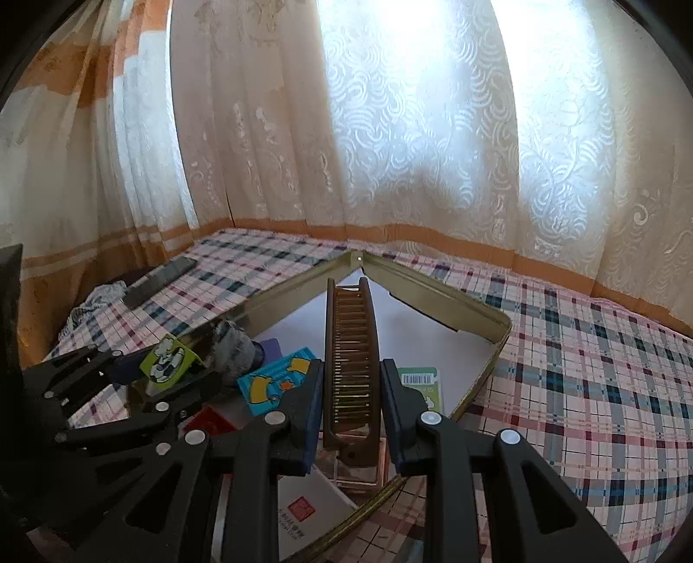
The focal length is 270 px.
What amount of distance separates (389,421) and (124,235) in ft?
4.367

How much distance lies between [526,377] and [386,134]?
36.2cm

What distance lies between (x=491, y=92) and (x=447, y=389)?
0.329m

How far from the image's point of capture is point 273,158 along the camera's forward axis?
1.420ft

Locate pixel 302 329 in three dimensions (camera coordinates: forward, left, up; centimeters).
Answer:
(26.6, 4.7, -3.1)

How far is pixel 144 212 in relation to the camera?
2.333 ft

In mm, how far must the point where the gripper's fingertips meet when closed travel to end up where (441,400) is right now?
75

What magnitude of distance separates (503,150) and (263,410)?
0.369 metres

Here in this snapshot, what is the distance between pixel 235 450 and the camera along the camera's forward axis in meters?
0.067

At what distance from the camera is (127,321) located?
31.1 cm

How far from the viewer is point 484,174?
0.946 feet

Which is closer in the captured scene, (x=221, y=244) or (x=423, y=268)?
(x=423, y=268)

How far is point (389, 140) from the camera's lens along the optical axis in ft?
1.130

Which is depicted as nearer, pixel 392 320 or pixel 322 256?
pixel 392 320

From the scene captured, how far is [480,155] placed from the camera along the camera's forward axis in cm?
27.5

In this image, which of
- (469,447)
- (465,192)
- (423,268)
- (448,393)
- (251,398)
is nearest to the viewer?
(469,447)

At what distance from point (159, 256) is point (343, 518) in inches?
41.33

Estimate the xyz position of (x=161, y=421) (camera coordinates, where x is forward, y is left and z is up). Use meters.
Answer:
(0.089, 0.085, -0.056)

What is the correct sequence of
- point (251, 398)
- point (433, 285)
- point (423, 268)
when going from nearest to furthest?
point (251, 398) → point (433, 285) → point (423, 268)

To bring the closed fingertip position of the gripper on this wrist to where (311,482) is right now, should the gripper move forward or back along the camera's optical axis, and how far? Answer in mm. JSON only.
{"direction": "back", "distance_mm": 19}

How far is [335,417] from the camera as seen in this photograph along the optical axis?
0.336ft

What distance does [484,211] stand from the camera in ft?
1.059

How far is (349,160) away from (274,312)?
25.9 centimetres

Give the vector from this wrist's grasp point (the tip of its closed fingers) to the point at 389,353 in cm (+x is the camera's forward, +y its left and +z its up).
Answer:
(10.7, -3.5, -1.3)

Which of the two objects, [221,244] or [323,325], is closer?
[323,325]

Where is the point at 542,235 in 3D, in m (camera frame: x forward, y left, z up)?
(0.293, -0.270, 0.088)

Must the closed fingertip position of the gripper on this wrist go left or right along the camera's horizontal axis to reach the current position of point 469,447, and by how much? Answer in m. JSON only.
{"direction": "right", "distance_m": 0.035}
